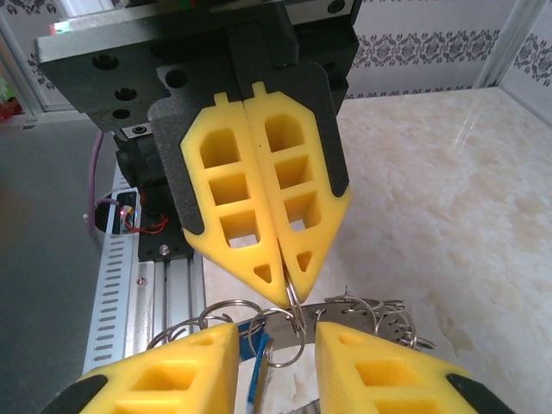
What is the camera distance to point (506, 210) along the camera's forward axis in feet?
1.709

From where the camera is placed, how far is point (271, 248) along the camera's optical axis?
0.325 feet

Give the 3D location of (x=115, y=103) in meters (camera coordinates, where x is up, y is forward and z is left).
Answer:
(0.035, 0.111, 0.053)

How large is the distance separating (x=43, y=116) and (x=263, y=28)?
71.6cm

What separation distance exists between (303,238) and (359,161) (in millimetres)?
515

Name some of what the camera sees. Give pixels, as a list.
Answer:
- keyring (366,312)

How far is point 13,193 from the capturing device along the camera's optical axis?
50.8 cm

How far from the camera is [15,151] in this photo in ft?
1.882

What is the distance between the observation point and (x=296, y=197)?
3.90 inches

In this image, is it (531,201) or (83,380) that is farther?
(531,201)

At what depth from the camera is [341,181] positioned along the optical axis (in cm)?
10.0

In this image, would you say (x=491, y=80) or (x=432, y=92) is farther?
(x=491, y=80)

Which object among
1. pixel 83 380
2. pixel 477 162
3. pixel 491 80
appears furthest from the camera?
pixel 491 80

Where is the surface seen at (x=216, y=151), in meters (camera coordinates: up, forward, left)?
(0.018, 0.102, 0.018)

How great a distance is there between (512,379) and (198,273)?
0.370 meters

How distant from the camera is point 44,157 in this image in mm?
566

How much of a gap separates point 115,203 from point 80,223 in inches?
2.14

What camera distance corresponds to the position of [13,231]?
461mm
